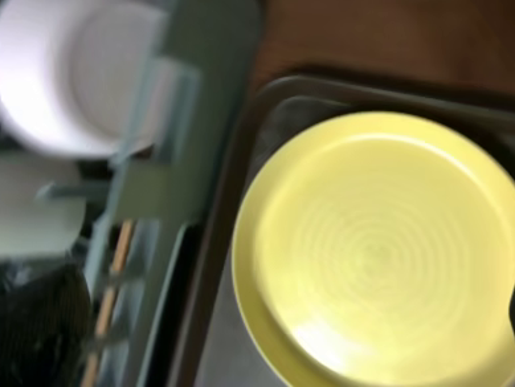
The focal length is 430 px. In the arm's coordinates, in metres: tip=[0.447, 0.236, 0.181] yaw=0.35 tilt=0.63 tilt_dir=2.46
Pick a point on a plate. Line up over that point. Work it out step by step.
Plate: pixel (387, 235)
Where the gripper would land: (397, 232)
Error right in the image ≈ -0.007 m
Error up in the image ≈ -0.002 m
Image right, in the arm's axes = (cos(yaw), sin(yaw)) = (cos(0.35), sin(0.35)) = (0.939, 0.343)
Image up, in the arm's axes = (-sin(yaw), cos(yaw)) = (-0.343, 0.939)
Move = error right · image right + error up · image up = -0.007 · (0.939, 0.343) + (-0.002) · (-0.343, 0.939) = (-0.006, -0.004) m
Target = tip + move = (0.447, 0.236) + (-0.006, -0.004) = (0.441, 0.232) m
Length of the move = √((-0.006)² + (-0.004)²) = 0.007 m
Lined up already (within 0.02 m)? 0.007 < 0.02, so yes
